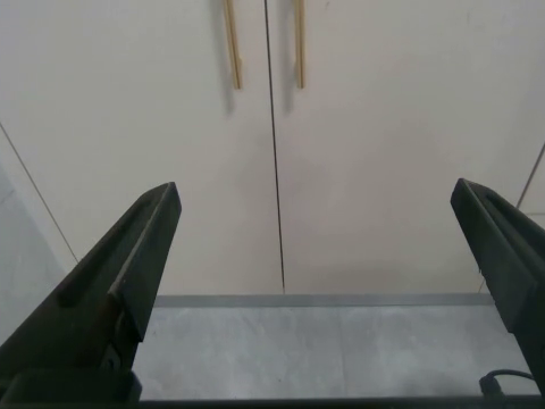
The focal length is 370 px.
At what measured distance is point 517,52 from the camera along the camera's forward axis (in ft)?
1.51

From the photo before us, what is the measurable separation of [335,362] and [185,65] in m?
0.62

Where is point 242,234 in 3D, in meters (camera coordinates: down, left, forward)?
(0.054, 0.054, 0.668)

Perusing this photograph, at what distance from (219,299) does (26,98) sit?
1.774ft

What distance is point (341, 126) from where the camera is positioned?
53.2cm

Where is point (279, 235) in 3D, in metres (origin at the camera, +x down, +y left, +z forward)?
(0.056, -0.012, 0.667)

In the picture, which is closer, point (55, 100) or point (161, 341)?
point (55, 100)

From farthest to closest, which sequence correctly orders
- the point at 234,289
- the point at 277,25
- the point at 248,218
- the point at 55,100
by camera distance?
1. the point at 234,289
2. the point at 248,218
3. the point at 55,100
4. the point at 277,25

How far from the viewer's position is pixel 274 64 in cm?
48.1

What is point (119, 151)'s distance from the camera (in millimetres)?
567

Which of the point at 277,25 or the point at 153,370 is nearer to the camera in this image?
the point at 277,25

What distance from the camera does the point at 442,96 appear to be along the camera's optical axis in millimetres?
499

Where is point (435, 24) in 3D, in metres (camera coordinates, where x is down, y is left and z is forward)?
(-0.220, -0.198, 0.443)

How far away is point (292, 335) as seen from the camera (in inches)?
31.80

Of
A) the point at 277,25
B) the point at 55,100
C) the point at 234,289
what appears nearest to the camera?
the point at 277,25

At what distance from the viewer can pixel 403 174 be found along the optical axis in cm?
58.1

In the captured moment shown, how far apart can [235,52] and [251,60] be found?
0.03m

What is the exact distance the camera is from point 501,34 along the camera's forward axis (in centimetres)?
44.7

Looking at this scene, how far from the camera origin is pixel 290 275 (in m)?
0.73

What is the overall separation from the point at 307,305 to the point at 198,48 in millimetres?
601

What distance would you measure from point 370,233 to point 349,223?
49 millimetres

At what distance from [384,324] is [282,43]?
0.63 m

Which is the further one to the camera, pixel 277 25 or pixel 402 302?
pixel 402 302
